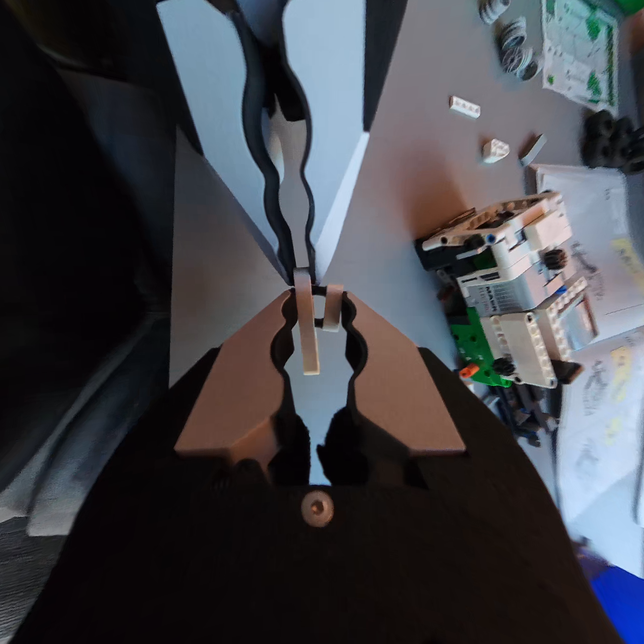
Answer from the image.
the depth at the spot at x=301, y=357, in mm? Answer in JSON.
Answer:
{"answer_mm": 179}
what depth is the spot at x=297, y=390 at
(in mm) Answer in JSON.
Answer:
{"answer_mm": 177}
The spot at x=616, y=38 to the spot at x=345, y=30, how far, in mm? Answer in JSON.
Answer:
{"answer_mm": 492}
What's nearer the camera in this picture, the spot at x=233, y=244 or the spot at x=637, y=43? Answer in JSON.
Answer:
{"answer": "spot at x=233, y=244"}
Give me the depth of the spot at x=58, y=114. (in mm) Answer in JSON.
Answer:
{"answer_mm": 176}
